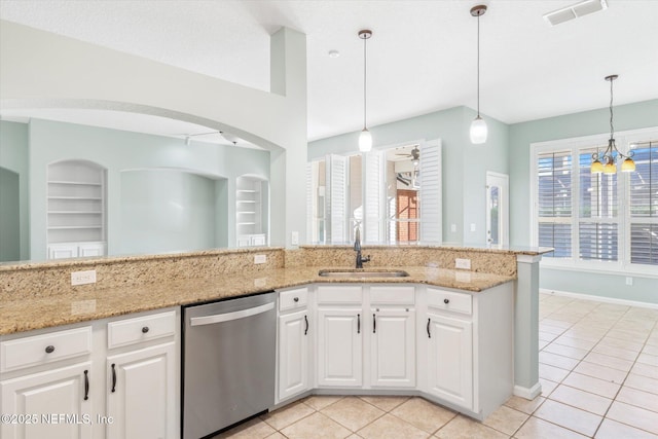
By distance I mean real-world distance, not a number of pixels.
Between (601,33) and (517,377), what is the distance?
3.11 meters

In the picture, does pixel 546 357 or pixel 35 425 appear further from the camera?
pixel 546 357

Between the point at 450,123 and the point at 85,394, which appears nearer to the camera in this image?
the point at 85,394

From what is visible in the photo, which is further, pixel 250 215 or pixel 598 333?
pixel 250 215

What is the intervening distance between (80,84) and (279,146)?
144cm

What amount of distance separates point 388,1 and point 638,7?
200 centimetres

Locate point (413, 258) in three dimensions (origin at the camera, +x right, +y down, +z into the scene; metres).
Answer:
(0.78, 0.36, 3.23)

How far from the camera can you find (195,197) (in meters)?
7.66

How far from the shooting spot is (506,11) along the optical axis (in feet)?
9.31

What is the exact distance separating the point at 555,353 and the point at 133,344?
3706 millimetres

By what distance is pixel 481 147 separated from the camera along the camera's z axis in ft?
18.6

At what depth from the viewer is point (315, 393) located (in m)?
2.67

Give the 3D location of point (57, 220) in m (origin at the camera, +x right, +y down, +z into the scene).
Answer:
(-4.68, 0.02, 6.07)

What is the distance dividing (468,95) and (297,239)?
3.28 meters

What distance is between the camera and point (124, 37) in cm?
316

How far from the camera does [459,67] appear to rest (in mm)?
3895

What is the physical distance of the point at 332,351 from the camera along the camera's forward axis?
2602 millimetres

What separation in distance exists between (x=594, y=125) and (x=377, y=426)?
18.7 feet

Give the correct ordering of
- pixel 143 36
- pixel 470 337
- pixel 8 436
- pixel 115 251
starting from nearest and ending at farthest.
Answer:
1. pixel 8 436
2. pixel 470 337
3. pixel 143 36
4. pixel 115 251

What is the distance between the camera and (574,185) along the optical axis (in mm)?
5699

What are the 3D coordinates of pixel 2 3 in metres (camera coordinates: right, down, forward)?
(-2.40, -1.59, 2.60)

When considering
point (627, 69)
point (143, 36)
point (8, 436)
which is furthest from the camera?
point (627, 69)

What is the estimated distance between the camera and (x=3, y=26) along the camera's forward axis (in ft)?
6.26
